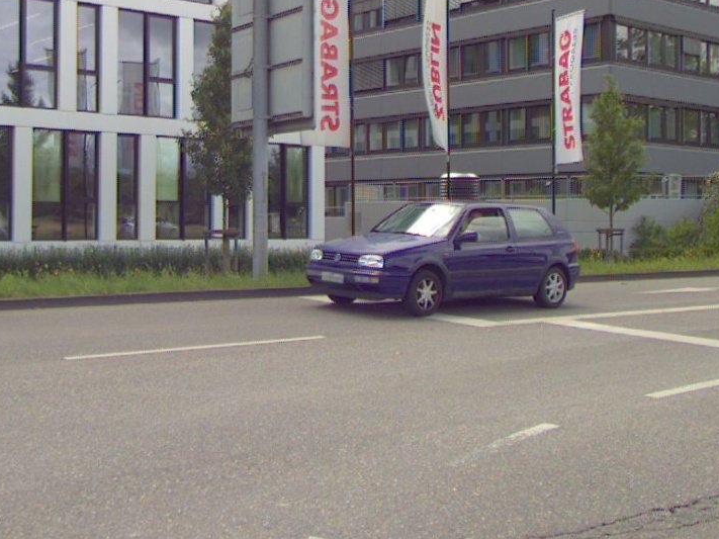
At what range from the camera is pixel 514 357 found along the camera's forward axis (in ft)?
30.5

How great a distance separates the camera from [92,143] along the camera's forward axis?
2752 cm

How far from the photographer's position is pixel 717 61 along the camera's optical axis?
5368 centimetres

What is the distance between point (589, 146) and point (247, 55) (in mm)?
18559

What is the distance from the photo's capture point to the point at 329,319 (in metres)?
11.2

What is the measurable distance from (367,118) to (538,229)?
43554 millimetres

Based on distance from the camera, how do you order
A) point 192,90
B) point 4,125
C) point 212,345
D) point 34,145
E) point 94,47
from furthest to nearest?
point 34,145, point 94,47, point 4,125, point 192,90, point 212,345

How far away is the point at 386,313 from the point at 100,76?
59.2 feet

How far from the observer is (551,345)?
33.0 feet

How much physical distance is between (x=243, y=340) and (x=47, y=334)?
1.90 meters

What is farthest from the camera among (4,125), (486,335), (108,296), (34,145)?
(34,145)

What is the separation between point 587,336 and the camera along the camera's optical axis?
10.6 metres

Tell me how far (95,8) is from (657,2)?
31.0 m

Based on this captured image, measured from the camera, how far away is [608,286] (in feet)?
53.0

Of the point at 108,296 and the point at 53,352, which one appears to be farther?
the point at 108,296

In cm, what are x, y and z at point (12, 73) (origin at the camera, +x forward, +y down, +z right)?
(3128, -619, -1144)

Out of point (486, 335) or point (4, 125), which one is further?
point (4, 125)

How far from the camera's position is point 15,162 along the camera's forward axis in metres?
25.6

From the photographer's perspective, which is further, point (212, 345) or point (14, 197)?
point (14, 197)

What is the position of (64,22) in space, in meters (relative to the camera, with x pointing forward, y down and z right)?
(26.37, -6.55, -8.17)

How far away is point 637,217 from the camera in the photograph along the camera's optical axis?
37.4 meters

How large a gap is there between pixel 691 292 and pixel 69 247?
1601 cm

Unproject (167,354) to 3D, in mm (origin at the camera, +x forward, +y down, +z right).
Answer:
(8576, 713, -1675)
